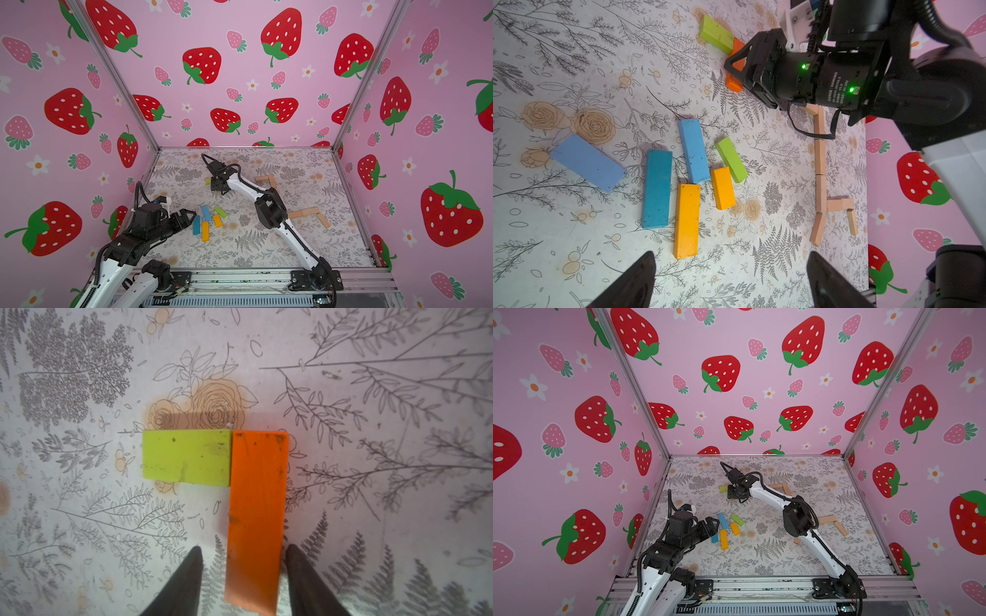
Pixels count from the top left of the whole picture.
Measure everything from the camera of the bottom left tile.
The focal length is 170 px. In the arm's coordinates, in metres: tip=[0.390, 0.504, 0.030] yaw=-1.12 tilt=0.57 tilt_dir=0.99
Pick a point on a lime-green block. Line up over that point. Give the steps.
Lime-green block: pixel (187, 457)
Going straight down, the gripper lands at: (244, 557)
Gap right in the picture ≈ -0.034 m
Gap up in the picture ≈ 0.051 m
Picture right, in the arm's axes = (cos(yaw), sin(yaw)) = (cos(-1.12), sin(-1.12)) = (0.436, -0.900)
Picture up, in the arm's axes = (-sin(yaw), cos(yaw)) = (0.900, 0.436)
Move = gap right * picture right + gap up * picture up = -0.034 * (0.436, -0.900) + 0.051 * (0.900, 0.436) = (0.031, 0.053) m
Goal = tip + move = (0.390, 0.504) + (0.031, 0.053) = (0.421, 0.557) m
Length of the move = sqrt(0.031^2 + 0.053^2) = 0.061 m
Lined up before the move (within 0.02 m)? 0.061 >= 0.02, so no
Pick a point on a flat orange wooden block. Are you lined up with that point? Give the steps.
Flat orange wooden block: pixel (255, 508)
Going straight down, the gripper lands at: (244, 557)
Gap right in the picture ≈ 0.008 m
Gap up in the picture ≈ 0.027 m
Picture right, in the arm's axes = (cos(yaw), sin(yaw)) = (cos(-1.12), sin(-1.12)) = (0.436, -0.900)
Picture up, in the arm's axes = (-sin(yaw), cos(yaw)) = (0.900, 0.436)
Move = gap right * picture right + gap up * picture up = 0.008 * (0.436, -0.900) + 0.027 * (0.900, 0.436) = (0.028, 0.005) m
Goal = tip + move = (0.390, 0.504) + (0.028, 0.005) = (0.418, 0.509) m
Length of the move = sqrt(0.028^2 + 0.005^2) = 0.028 m
Lined up (within 0.02 m)? 0.028 >= 0.02, so no
